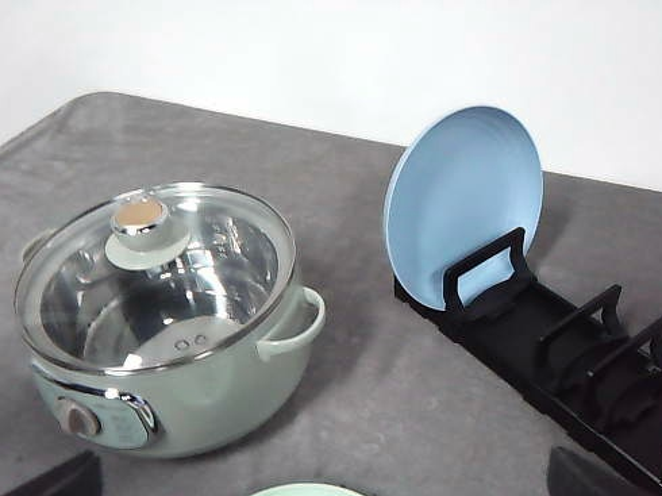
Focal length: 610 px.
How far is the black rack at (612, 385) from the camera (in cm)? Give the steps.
Real span ≈ 13.3 cm
Opposite edges: (528, 402), (620, 287)
Span in the image = √((620 − 528)² + (402 − 287)²) = 147 px
Distance from the camera = focal length × real span / span in the image = 610 × 13.3 / 147 = 55.2 cm
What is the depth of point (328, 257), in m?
0.734
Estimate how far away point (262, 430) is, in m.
0.568
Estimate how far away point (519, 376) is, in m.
0.565
